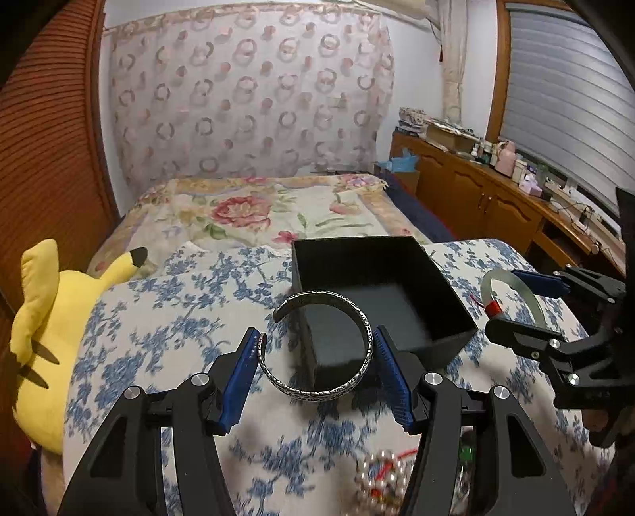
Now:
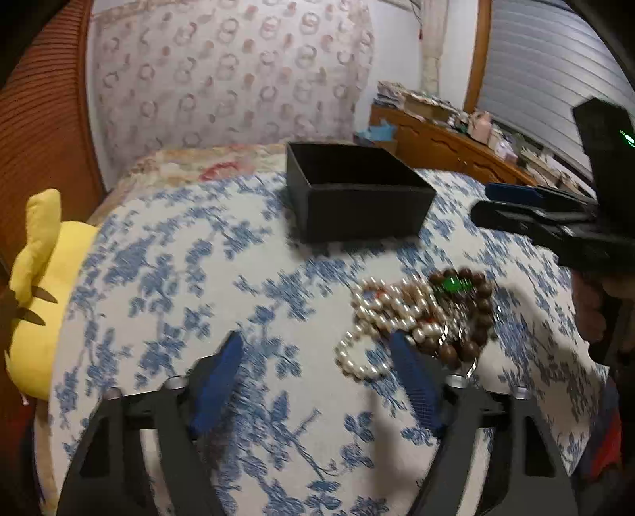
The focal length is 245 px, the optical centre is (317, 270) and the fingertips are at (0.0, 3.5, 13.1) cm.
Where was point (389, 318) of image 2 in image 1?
[390, 506]
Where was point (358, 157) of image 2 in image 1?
[378, 250]
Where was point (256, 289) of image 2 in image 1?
[254, 459]
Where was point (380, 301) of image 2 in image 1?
[384, 482]
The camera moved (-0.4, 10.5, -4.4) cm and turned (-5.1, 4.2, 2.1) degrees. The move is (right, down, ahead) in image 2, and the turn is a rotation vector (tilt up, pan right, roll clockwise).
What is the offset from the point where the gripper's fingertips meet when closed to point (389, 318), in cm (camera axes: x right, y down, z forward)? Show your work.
In image 1: (390, 506)
Lens distortion: too large to triangulate
Depth ≈ 15.1 cm
Right of the camera ≈ 4.7 cm
Down from the camera ≈ 3.1 cm
Offset = (right, down, depth) - fingertips = (4.7, 3.1, 15.1) - (0.0, 3.5, 13.1) = (4.7, -0.4, 2.0) cm
Between the fingers? no
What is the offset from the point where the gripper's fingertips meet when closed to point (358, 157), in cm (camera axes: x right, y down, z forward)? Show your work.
In image 1: (378, 250)
Lens distortion: too large to triangulate
Depth ≈ 29.0 cm
Right of the camera ≈ 5.4 cm
Down from the camera ≈ -14.6 cm
Offset = (right, down, depth) - fingertips = (5.4, -14.6, 29.0) - (0.0, 3.5, 13.1) = (5.4, -18.1, 15.9) cm
Between the fingers? no
